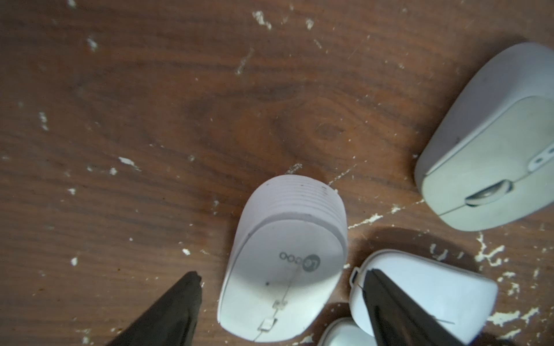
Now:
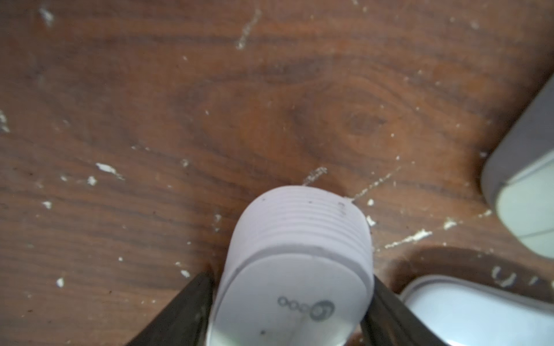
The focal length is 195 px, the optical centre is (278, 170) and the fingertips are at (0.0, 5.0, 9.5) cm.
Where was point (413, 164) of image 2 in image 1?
[365, 162]
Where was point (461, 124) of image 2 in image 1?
[397, 133]
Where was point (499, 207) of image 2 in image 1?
[424, 192]
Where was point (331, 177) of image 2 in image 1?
[306, 171]
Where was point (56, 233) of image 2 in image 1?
[77, 216]
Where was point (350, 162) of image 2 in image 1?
[319, 160]
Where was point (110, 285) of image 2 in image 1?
[119, 262]
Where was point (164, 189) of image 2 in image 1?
[173, 179]
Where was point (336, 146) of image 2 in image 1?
[308, 147]
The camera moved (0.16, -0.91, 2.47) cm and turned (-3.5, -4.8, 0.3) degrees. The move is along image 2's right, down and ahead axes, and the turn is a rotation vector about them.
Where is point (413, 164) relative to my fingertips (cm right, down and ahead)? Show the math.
Same point in image 1: (365, 162)
Lens distortion: small
Corrected for the turn = (365, 162) rotated by (3.5, 4.8, -0.3) degrees = (386, 149)
Shift in x = 386 − 413 = -27 px
Pixels from centre = 386 − 278 = 108 px
Depth = (focal length × move right − pixels from centre × move ahead) ÷ shift = (195 × 0.16 − 108 × 2.47) ÷ (-27) = (31.2 − 266.76) ÷ (-27) = -235.56 ÷ (-27) = 8.7 cm
Right of the camera = (x − centre x) × depth ÷ focal length = (413 − 278) × 8.7 ÷ 195 = 6.0 cm
Down from the camera = (y − centre y) × depth ÷ focal length = (164 − 170) × 8.7 ÷ 195 = -0.3 cm
From the fingertips = (right, down, depth) − fingertips = (6.0, -0.3, 8.7) − (0.0, 5.0, 9.5) = (6.0, -5.3, -0.8) cm
Would the fingertips close on that exact spot? no
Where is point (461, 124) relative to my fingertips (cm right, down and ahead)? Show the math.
Same point in image 1: (397, 133)
Lens distortion: small
Corrected for the turn = (397, 133) rotated by (3.5, 4.8, -0.3) degrees = (422, 117)
Shift in x = 422 − 461 = -39 px
Pixels from centre = 422 − 278 = 144 px
Depth = (focal length × move right − pixels from centre × move ahead) ÷ shift = (195 × 0.16 − 144 × 2.47) ÷ (-39) = (31.2 − 355.68) ÷ (-39) = -324.48 ÷ (-39) = 8.3 cm
Right of the camera = (x − centre x) × depth ÷ focal length = (461 − 278) × 8.3 ÷ 195 = 7.8 cm
Down from the camera = (y − centre y) × depth ÷ focal length = (124 − 170) × 8.3 ÷ 195 = -2.0 cm
From the fingertips = (right, down, depth) − fingertips = (7.8, -2.0, 8.3) − (0.0, 5.0, 9.5) = (7.8, -7.0, -1.2) cm
Would the fingertips close on that exact spot? no
